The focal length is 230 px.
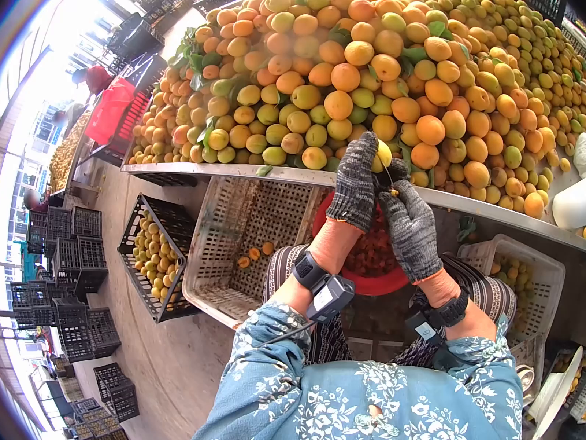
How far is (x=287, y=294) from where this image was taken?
295 mm

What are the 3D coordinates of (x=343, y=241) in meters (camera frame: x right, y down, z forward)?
(0.062, 0.027, 0.277)

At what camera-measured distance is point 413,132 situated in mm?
331

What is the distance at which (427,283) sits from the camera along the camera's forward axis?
23.6cm

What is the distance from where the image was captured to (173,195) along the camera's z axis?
114.7 cm

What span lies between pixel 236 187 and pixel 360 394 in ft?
2.456

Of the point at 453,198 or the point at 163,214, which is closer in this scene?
the point at 453,198

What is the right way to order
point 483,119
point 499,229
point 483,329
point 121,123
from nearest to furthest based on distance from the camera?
point 483,329, point 483,119, point 499,229, point 121,123

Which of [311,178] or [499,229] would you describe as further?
[499,229]

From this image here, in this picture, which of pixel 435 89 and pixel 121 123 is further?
pixel 121 123

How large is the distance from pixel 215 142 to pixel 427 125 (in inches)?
15.81

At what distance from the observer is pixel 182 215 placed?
1.040 meters

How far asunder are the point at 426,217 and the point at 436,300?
111 millimetres

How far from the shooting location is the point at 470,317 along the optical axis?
0.691 ft

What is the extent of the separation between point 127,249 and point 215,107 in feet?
2.836

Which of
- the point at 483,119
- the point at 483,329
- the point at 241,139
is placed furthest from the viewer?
the point at 241,139

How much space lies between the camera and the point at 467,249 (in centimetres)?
59.4

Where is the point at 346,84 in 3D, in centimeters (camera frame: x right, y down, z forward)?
(8.5, -22.9, 32.1)

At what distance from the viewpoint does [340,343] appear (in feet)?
1.205

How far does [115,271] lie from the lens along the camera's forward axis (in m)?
1.306

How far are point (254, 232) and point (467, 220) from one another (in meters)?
0.845

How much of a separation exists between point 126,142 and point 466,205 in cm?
105.4

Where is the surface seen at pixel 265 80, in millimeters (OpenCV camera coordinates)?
(-60, -285, 396)
